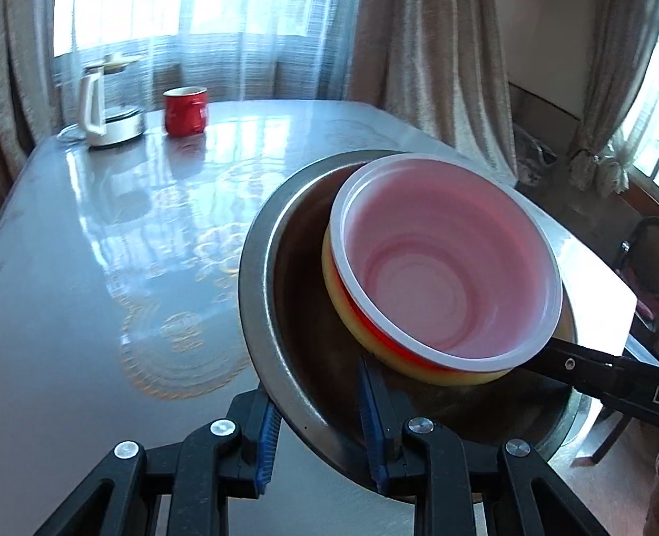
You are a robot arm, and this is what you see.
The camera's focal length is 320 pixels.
[INFO] lens-to-spot at pixel (x=527, y=280) distance: 147 millimetres
[INFO] the spot at pixel (x=392, y=206) camera distance: 161 millimetres
[INFO] viewer distance to the spot at pixel (x=409, y=425): 76 millimetres
[INFO] sensor-to-spot at pixel (x=199, y=535) distance: 40 millimetres
[INFO] direct distance the spot at pixel (x=262, y=461)–the spot at pixel (x=199, y=535): 30 millimetres
[INFO] the spot at pixel (x=138, y=163) depth estimate: 439 millimetres
[INFO] camera depth of the spot at pixel (x=523, y=231): 151 millimetres
